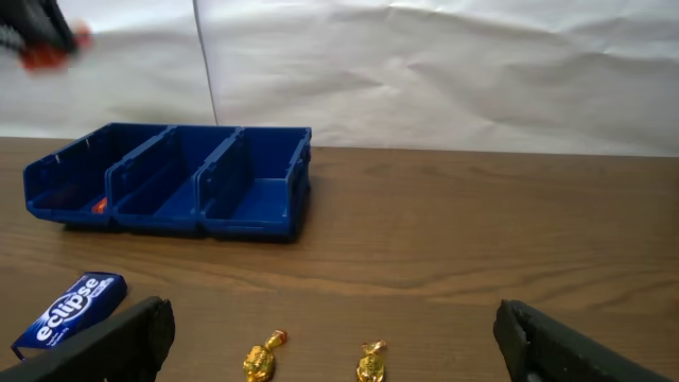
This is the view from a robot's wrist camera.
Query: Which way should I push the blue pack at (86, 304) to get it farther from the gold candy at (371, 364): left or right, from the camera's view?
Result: Left
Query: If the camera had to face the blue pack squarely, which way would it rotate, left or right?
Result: Left
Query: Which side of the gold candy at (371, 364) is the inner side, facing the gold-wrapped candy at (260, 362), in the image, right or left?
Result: Left
